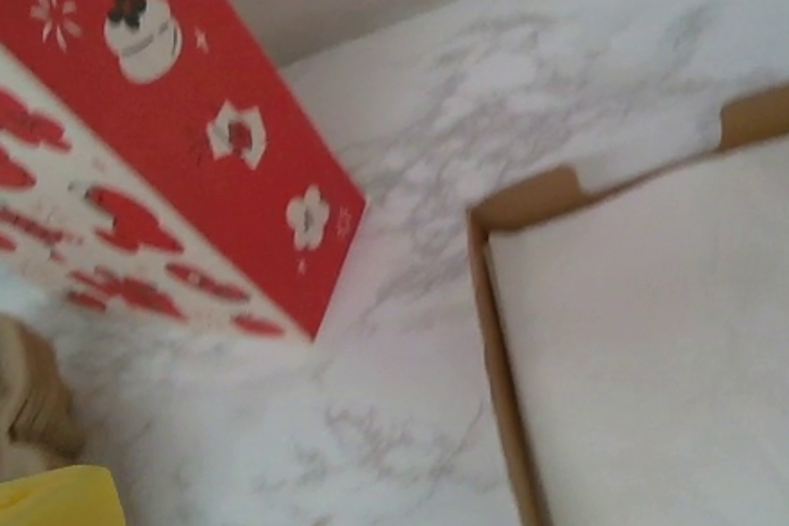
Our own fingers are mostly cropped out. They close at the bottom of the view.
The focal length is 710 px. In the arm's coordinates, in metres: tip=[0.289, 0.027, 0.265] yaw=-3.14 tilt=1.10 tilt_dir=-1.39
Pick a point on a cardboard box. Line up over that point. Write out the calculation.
Cardboard box: pixel (777, 111)
Spot straight below the gripper: below the image
Offset right in the image: about 0.099 m
Offset up in the image: about 0.244 m
Image right, in the arm's axes = (cos(yaw), sin(yaw)) = (cos(-3.14), sin(-3.14)) = (-1.000, -0.002)
Image up, in the arm's axes = (-sin(yaw), cos(yaw)) = (0.002, -1.000)
Move = offset right * image right + offset up * image up = 0.099 * (-1.000, -0.002) + 0.244 * (0.002, -1.000) = (-0.099, -0.244) m
Target = tip + move = (0.289, 0.027) + (-0.099, -0.244) = (0.190, -0.217) m
Length of the move = sqrt((-0.099)^2 + (-0.244)^2) = 0.263 m
Lined up to begin with (within 0.02 m)? 0.263 >= 0.02, so no
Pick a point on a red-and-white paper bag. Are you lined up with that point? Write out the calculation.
Red-and-white paper bag: pixel (93, 118)
Spot straight below the gripper: below the image
Offset right in the image: about -0.179 m
Offset up in the image: about 0.180 m
Image right, in the arm's axes = (cos(yaw), sin(yaw)) = (cos(-3.14), sin(-3.14)) = (-1.000, -0.002)
Image up, in the arm's axes = (-sin(yaw), cos(yaw)) = (0.002, -1.000)
Move = offset right * image right + offset up * image up = -0.179 * (-1.000, -0.002) + 0.180 * (0.002, -1.000) = (0.179, -0.180) m
Target = tip + move = (0.289, 0.027) + (0.179, -0.180) = (0.468, -0.153) m
Length of the move = sqrt(0.179^2 + (-0.180)^2) = 0.254 m
Lined up (within 0.02 m)? 0.254 >= 0.02, so no
